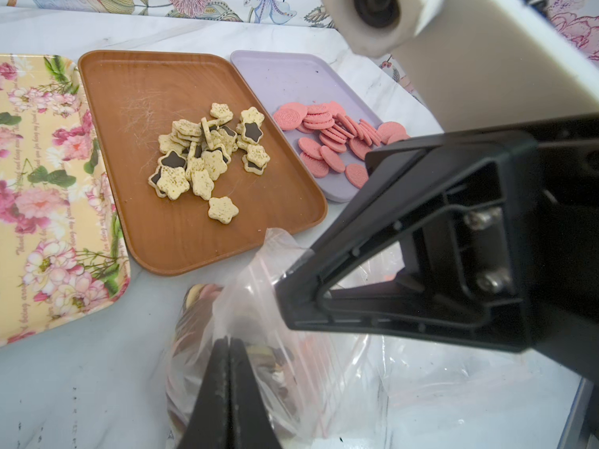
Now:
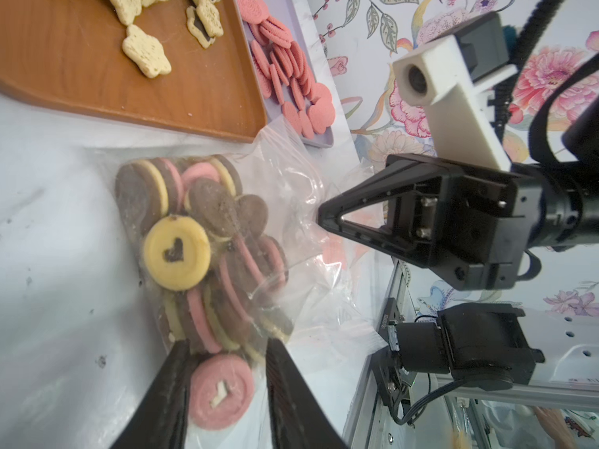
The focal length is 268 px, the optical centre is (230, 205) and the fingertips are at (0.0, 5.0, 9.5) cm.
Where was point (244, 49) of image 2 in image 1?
[291, 154]
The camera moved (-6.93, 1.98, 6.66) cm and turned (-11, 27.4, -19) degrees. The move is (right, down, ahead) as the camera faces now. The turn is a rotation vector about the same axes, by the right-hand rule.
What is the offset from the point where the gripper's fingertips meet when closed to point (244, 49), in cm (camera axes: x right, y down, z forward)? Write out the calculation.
Match in image 1: (291, 154)
Lens distortion: small
Without the rotation = (291, 154) rotated by (11, -27.4, 19) degrees = (185, 101)
Parallax in x = 185 - 244 = -59 px
Pixels from centre = 185 - 230 = -45 px
Depth = (focal length * move right - pixels from centre * move ahead) / parallax = (268 * (-6.93) - (-45) * 6.66) / (-59) = (-1857.24 - (-299.7)) / (-59) = -1557.54 / (-59) = 26.4 cm
Right of the camera ~ 1.3 cm
Down from the camera ~ -14.3 cm
Offset = (right, down, depth) - fingertips = (1.3, -14.3, 26.4) - (0.0, 5.0, 9.5) = (1.3, -19.3, 16.9) cm
If I closed now, would that point be between the fingertips? no
